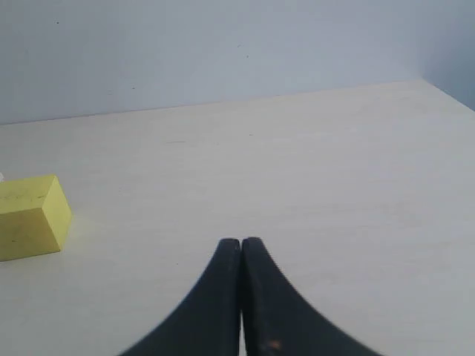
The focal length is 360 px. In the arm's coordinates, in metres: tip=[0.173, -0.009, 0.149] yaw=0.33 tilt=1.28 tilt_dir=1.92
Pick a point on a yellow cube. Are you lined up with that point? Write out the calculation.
Yellow cube: pixel (35, 211)
Going straight down, the gripper lands: below the image
Offset right in the image: about -0.203 m
Offset up in the image: about 0.183 m
Image right, in the arm's axes = (cos(yaw), sin(yaw)) = (cos(0.33), sin(0.33)) = (0.946, 0.324)
Image up, in the arm's axes = (-sin(yaw), cos(yaw)) = (-0.324, 0.946)
Move = offset right * image right + offset up * image up = -0.203 * (0.946, 0.324) + 0.183 * (-0.324, 0.946) = (-0.251, 0.107) m
Target = tip + move = (0.173, -0.009) + (-0.251, 0.107) = (-0.078, 0.098) m
Distance to move = sqrt((-0.251)^2 + 0.107^2) = 0.273 m
Lined up (within 0.02 m)? 0.273 >= 0.02, so no
